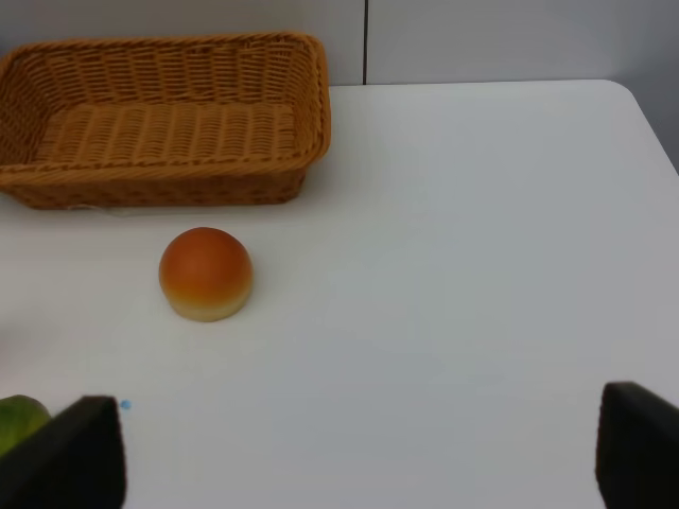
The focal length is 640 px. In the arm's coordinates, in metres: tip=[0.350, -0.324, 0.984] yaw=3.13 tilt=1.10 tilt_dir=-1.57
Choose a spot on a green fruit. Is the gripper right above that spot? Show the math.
Green fruit: at (19, 419)
Where the gripper would land: below the image
Gap right in the image ~ -0.189 m
Gap up in the image ~ 0.114 m
Image right, in the arm's axes = (cos(yaw), sin(yaw)) = (cos(3.13), sin(3.13)) = (-1.000, 0.012)
Image up, in the arm's axes = (-sin(yaw), cos(yaw)) = (-0.012, -1.000)
Move = gap right * image right + gap up * image up = -0.189 * (-1.000, 0.012) + 0.114 * (-0.012, -1.000) = (0.188, -0.116) m
New position = tip + move = (0.350, -0.324) + (0.188, -0.116) = (0.538, -0.440) m
Distance to move = sqrt(0.188**2 + (-0.116)**2) = 0.221 m
Lined up (within 0.02 m)? 0.221 >= 0.02, so no
